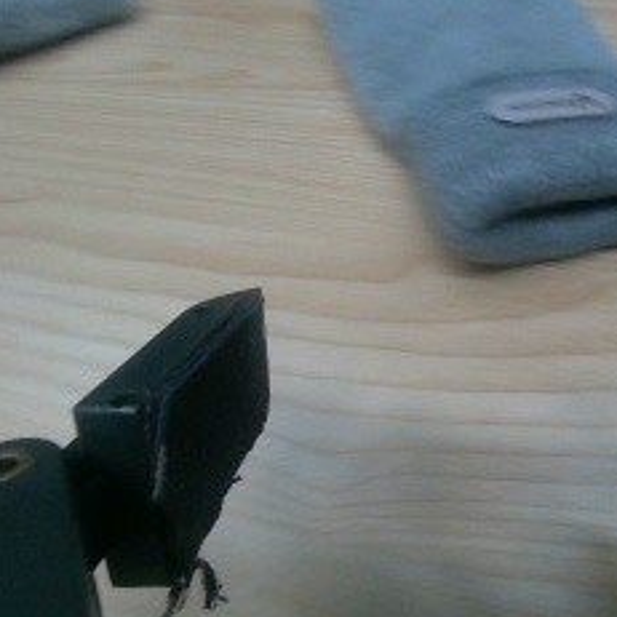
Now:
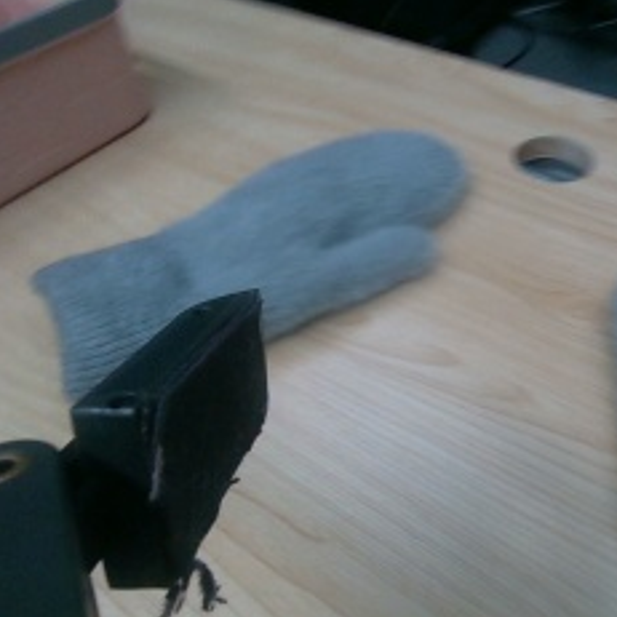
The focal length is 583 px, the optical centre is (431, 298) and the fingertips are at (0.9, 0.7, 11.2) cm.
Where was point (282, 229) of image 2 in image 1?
out of view
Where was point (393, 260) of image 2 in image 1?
out of view
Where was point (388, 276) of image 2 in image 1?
[76, 8]
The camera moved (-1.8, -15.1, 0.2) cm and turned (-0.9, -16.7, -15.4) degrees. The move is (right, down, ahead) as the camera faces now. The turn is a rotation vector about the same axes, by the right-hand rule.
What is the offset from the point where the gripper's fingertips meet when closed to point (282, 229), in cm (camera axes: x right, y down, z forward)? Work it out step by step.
Match in image 1: out of view, so can't triangulate
Depth ≈ 29.0 cm
Right of the camera = (x - centre x) × depth / focal length = (282 - 431) × 29.0 / 583 = -7.4 cm
Down from the camera = (y - centre y) × depth / focal length = (229 - 298) × 29.0 / 583 = -3.4 cm
Offset = (right, down, depth) - fingertips = (-7.4, -3.4, 29.0) - (0.9, 0.7, 11.2) = (-8.3, -4.1, 17.8) cm
Between the fingers? no
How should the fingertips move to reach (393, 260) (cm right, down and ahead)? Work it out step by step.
Match in image 1: out of view, so can't triangulate
Depth ≈ 28.9 cm
Right of the camera = (x - centre x) × depth / focal length = (393 - 431) × 28.9 / 583 = -1.9 cm
Down from the camera = (y - centre y) × depth / focal length = (260 - 298) × 28.9 / 583 = -1.9 cm
Offset = (right, down, depth) - fingertips = (-1.9, -1.9, 28.9) - (0.9, 0.7, 11.2) = (-2.8, -2.6, 17.7) cm
Between the fingers? no
